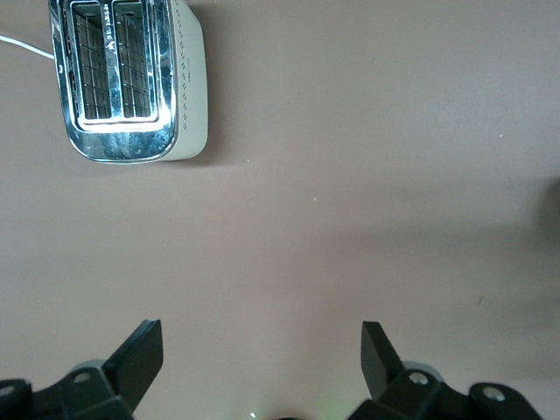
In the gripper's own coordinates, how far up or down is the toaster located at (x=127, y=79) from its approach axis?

217 mm up.

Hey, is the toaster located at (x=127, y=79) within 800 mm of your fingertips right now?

Yes.

